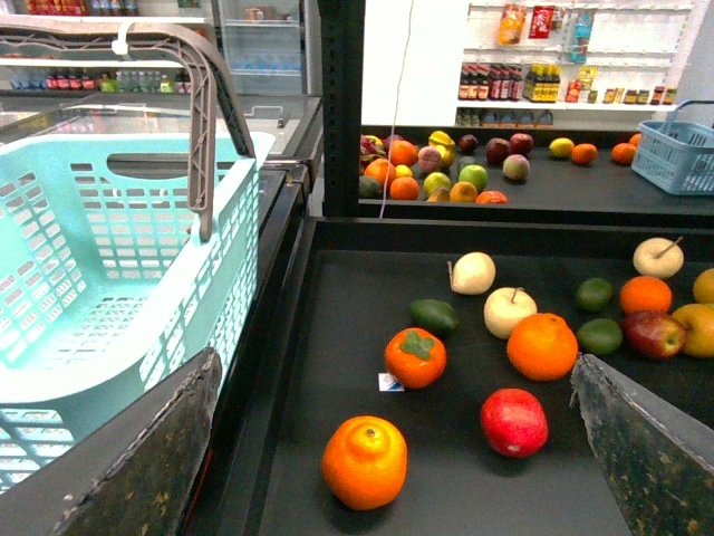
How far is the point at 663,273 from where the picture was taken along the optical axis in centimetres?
89.2

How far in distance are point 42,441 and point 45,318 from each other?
1.019 feet

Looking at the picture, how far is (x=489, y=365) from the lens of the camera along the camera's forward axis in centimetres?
68.0

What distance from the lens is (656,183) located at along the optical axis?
1405 millimetres

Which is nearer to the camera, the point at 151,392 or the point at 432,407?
the point at 151,392

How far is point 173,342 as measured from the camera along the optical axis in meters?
0.26

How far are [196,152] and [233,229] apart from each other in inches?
3.85

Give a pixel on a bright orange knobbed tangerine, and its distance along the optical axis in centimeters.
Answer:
(364,462), 45.2 centimeters

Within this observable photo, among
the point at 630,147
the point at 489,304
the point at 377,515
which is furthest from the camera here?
the point at 630,147

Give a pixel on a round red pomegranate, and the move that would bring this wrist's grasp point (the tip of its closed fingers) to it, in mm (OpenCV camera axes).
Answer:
(513, 422), offset (175, 153, 416)

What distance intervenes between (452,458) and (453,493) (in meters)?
0.04

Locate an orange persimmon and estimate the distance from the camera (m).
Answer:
(415,357), 0.613 m

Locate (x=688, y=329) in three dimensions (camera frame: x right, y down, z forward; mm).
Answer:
(523, 90, 693)

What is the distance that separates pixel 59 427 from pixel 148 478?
0.17 metres

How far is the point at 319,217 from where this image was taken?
3.171 ft

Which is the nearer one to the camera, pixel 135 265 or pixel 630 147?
pixel 135 265

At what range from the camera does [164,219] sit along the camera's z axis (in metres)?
0.51

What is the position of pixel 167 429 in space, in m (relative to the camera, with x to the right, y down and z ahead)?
(-0.033, 0.027, 0.077)

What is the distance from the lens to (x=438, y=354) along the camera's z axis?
0.63 metres

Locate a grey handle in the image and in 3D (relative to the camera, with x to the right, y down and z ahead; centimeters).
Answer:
(202, 134), at (-9.2, -8.3, 26.5)

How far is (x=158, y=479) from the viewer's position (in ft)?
0.25
